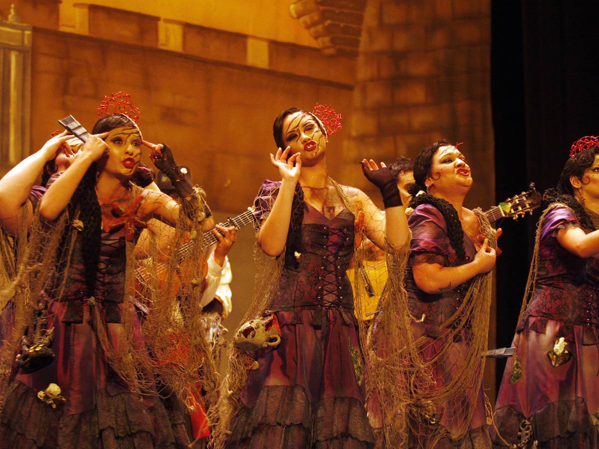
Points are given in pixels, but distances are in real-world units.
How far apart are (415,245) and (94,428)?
1.72 meters

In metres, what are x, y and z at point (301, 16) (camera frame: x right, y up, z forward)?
(0.01, 1.53, 12.86)

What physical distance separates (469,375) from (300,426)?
40.2 inches

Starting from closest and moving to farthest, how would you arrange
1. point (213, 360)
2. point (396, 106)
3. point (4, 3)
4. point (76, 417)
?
1. point (76, 417)
2. point (213, 360)
3. point (4, 3)
4. point (396, 106)

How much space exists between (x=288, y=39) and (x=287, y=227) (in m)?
6.33

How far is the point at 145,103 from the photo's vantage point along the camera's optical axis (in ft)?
38.5

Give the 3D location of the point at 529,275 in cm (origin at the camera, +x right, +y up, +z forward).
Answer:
(111, -25, 847)

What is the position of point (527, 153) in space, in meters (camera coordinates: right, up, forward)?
(1.74, 0.54, 13.30)

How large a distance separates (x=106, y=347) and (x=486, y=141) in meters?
7.90

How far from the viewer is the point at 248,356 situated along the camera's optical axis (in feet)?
22.1

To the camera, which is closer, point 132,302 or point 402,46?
point 132,302

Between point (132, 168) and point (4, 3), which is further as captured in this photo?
point (4, 3)

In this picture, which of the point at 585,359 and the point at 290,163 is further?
the point at 585,359

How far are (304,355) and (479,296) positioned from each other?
1.14 meters

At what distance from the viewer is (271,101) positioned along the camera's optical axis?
12.6m

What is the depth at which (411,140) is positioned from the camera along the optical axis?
544 inches

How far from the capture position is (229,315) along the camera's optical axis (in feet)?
40.5

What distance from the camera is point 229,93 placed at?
12.3 m

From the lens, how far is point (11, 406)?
6.07 meters

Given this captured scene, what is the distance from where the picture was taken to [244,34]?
12.4 m

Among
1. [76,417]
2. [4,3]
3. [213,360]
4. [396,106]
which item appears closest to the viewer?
[76,417]

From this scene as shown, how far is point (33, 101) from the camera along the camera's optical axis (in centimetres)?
1086

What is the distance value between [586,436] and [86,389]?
252cm
